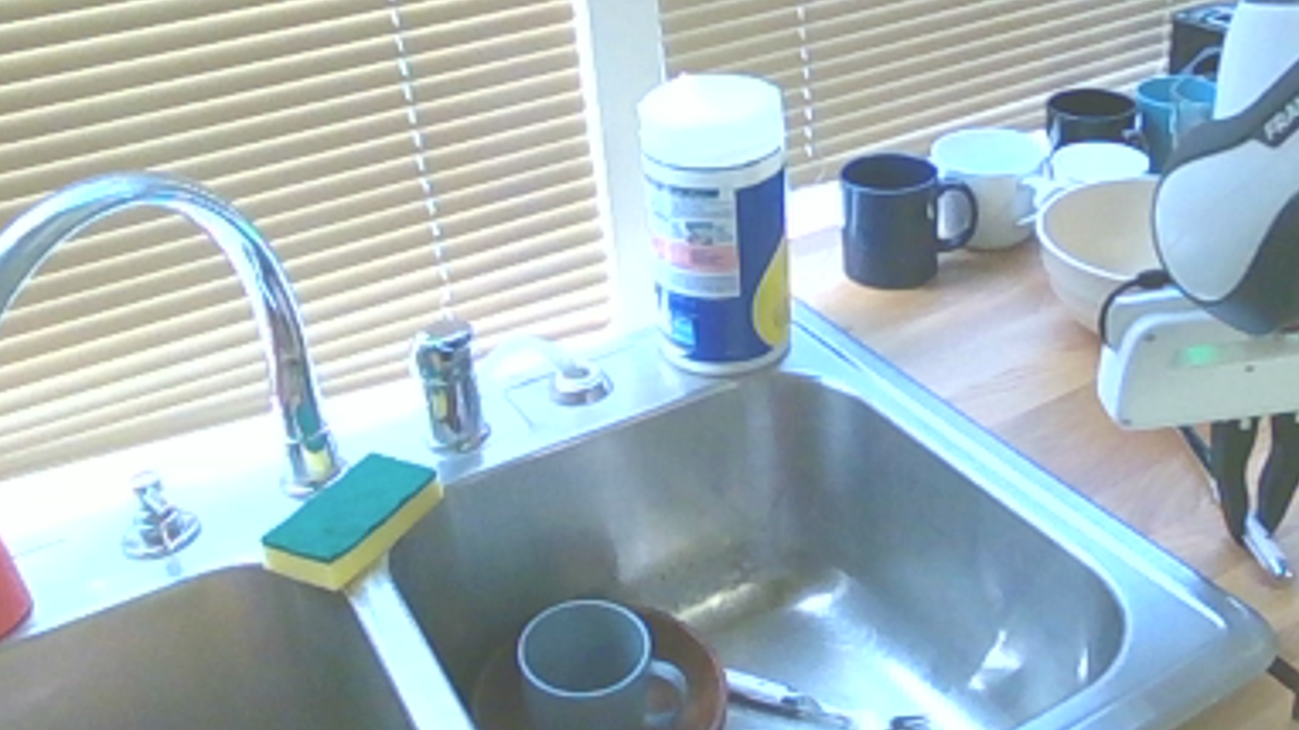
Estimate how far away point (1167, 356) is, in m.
0.763
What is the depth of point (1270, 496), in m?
0.819
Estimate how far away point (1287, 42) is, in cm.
67.2
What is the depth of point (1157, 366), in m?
0.763
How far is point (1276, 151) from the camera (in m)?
0.565
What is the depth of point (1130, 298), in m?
0.760
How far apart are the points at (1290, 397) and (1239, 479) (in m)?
0.064
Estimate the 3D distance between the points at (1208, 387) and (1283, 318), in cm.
18.7
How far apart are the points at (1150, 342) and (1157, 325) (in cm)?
1.1
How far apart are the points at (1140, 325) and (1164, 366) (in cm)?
3.3
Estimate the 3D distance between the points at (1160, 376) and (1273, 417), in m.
0.091
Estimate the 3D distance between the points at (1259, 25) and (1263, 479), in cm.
30.4
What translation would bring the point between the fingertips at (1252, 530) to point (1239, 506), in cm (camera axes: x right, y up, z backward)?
-1.7, 2.0, 2.3
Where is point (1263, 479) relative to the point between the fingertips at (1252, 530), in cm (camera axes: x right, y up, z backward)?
0.1, 3.5, 1.3
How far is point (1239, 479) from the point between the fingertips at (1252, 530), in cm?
5.4
